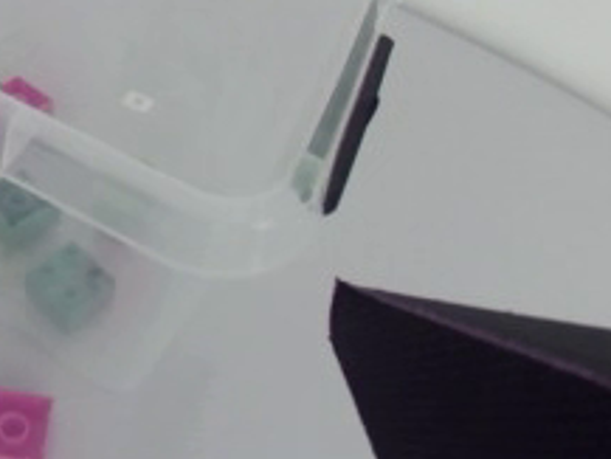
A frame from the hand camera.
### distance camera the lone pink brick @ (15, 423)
24.2 cm

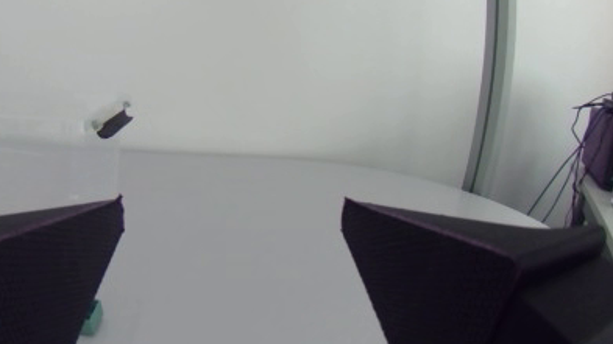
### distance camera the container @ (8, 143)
26.0 cm

